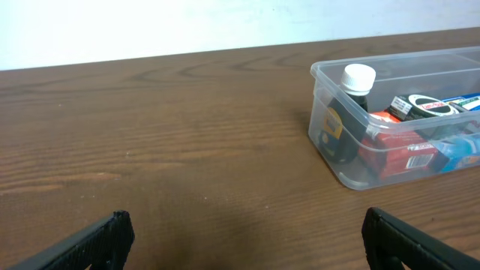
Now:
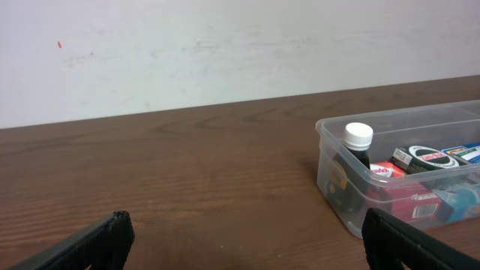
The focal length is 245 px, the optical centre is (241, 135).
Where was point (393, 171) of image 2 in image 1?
[389, 121]
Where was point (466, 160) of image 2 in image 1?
[467, 110]
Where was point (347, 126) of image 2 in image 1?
[347, 67]
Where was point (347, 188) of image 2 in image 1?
[341, 137]
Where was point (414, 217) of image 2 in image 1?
[407, 167]
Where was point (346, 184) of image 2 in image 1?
[340, 133]
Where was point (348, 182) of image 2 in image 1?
[343, 130]
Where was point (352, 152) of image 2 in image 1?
[351, 97]
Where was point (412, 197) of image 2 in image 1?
[409, 147]
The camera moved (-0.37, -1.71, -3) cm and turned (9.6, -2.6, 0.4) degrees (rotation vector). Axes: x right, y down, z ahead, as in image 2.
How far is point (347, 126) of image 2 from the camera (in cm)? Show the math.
Match in image 1: (347, 67)
Lens distortion: small
Corrected for the turn = (347, 67) rotated by (-9.6, 2.6, -0.4) degrees = (356, 108)
Disparity in y = 108 - 126 = -18 px
Pixels from centre = 108 - 135 = -27 px
Depth = (focal length · move down - pixels from centre · move ahead) / disparity = (245 · (-1.71) - (-27) · (-3)) / (-18) = (-418.95 - 81) / (-18) = -499.95 / (-18) = 27.8 cm
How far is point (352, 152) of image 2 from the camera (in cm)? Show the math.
Match in image 1: (351, 97)
Lens distortion: small
Corrected for the turn = (351, 97) rotated by (-9.6, 2.6, -0.4) degrees = (363, 137)
Disparity in y = 137 - 152 = -15 px
Pixels from centre = 137 - 135 = 2 px
Depth = (focal length · move down - pixels from centre · move ahead) / disparity = (245 · (-1.71) - 2 · (-3)) / (-15) = (-418.95 - (-6)) / (-15) = -412.95 / (-15) = 27.5 cm
